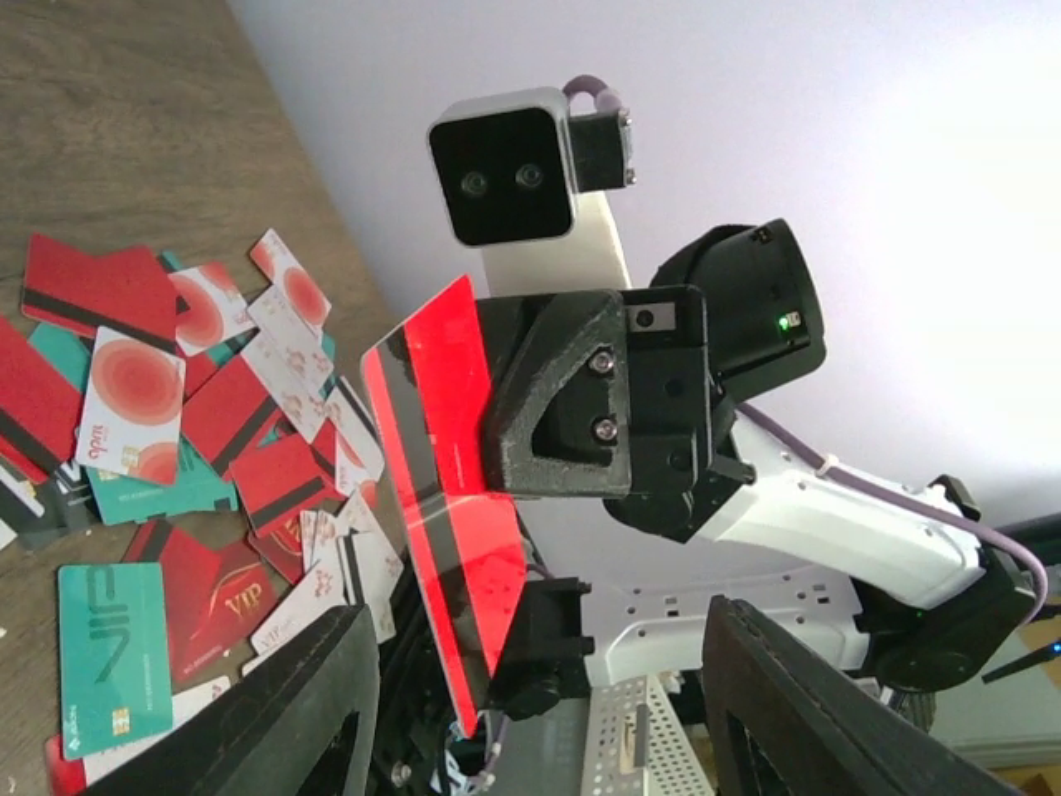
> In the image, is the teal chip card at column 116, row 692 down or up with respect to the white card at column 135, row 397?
Down
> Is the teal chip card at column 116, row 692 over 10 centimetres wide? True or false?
False
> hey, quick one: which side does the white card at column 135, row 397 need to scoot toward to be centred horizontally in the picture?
Right
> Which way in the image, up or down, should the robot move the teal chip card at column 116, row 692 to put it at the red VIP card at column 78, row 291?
Up
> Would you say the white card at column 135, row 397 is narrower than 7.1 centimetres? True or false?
True
